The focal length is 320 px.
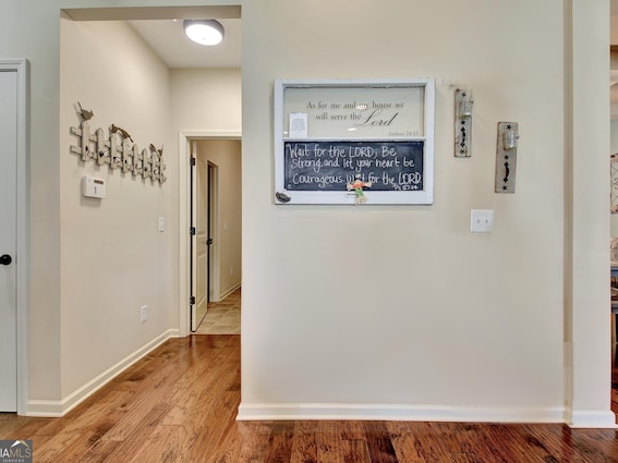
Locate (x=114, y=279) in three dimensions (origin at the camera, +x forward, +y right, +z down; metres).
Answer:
(2.46, -1.48, 0.37)

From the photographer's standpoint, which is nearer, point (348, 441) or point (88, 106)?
point (348, 441)

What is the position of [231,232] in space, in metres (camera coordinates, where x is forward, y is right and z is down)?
(5.75, -1.38, 0.02)

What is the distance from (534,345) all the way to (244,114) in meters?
2.11

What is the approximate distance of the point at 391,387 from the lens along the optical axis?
1.84 metres

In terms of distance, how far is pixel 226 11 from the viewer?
73.4 inches

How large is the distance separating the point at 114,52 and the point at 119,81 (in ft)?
0.65

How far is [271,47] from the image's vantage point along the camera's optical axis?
5.95 feet

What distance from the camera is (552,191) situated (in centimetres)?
181

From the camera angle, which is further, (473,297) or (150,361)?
(150,361)

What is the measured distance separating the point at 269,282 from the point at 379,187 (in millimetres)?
828

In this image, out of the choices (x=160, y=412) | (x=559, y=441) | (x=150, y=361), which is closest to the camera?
(x=559, y=441)

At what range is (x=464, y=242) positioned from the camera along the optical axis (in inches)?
71.7

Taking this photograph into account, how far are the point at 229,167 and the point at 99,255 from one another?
11.3ft

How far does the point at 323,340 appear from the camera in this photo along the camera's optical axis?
6.06 feet

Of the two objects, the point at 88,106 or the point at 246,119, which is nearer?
the point at 246,119

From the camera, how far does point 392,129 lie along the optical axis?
5.96 feet

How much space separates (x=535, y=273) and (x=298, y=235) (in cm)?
137

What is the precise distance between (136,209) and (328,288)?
1899 millimetres

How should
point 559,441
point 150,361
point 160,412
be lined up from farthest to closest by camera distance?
point 150,361 > point 160,412 > point 559,441

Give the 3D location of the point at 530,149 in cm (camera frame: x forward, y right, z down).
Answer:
(182, 126, -46)

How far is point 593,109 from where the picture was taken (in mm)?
1751

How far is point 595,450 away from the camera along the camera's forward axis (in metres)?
1.57
